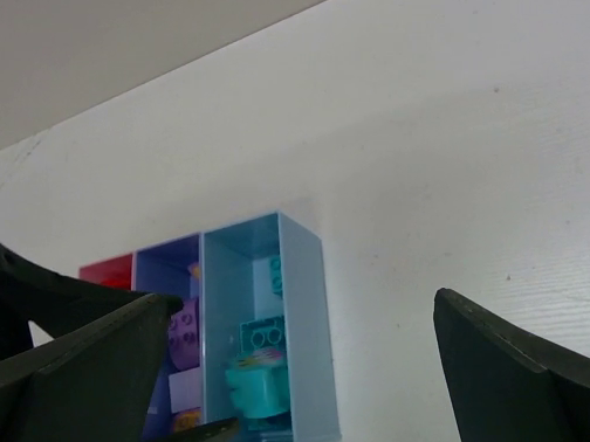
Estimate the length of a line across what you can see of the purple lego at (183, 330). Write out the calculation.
Real size ~ 5.2 cm
Edge pixels: (183, 308), (183, 370)
Size in the image = 370 - 308 = 62 px
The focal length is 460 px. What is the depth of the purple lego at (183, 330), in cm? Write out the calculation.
Depth = focal length * real size / size in the image = 460 * 5.2 / 62 = 38.6 cm
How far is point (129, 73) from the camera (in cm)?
57.5
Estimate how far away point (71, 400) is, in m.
0.09
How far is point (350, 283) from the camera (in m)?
0.38
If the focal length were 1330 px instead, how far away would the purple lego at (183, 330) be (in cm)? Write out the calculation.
Depth = focal length * real size / size in the image = 1330 * 5.2 / 62 = 111.5 cm
